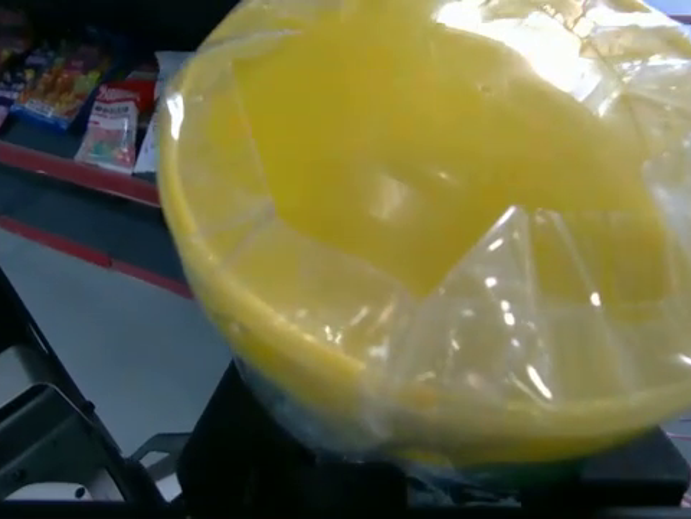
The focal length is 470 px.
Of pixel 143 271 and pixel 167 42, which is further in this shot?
pixel 143 271

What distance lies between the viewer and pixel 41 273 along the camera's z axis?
135.5 cm

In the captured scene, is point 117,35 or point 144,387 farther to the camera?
point 144,387

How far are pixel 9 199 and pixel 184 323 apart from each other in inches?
27.07

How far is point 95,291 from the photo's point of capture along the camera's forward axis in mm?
1294

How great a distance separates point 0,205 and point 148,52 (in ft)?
2.694

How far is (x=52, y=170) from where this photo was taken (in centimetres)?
87.1

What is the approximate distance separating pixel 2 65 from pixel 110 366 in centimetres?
70.3

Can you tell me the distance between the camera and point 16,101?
35.35 inches

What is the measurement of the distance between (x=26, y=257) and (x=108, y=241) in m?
0.328

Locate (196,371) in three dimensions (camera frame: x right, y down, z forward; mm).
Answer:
(-357, 269, 1150)

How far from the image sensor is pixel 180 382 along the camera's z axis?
1146 millimetres

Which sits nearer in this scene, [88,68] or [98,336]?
[88,68]

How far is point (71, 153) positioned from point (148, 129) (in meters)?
0.154

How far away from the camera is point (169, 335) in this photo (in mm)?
1201

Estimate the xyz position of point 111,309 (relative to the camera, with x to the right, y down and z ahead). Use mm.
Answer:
(-612, 131, 1263)

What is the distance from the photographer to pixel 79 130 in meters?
0.851

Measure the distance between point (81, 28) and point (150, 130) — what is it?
1.173ft

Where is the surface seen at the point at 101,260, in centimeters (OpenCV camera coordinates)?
(-63.7, 0.3, 126.1)

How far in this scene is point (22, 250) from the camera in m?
1.401

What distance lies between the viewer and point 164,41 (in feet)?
2.995
